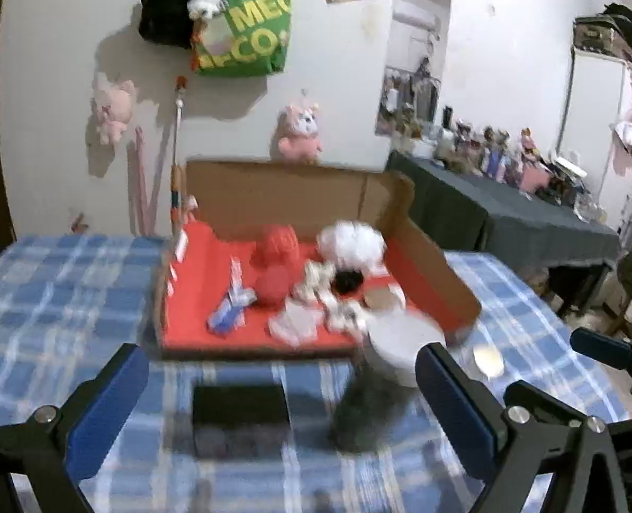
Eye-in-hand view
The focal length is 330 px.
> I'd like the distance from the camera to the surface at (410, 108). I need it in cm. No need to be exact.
132 centimetres.
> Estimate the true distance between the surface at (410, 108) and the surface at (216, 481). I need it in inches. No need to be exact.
59 inches.
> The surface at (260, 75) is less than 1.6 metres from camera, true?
Yep.
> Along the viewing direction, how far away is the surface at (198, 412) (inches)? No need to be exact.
8 inches.
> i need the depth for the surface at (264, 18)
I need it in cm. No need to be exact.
85 centimetres.
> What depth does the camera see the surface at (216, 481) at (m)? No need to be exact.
0.20 metres.
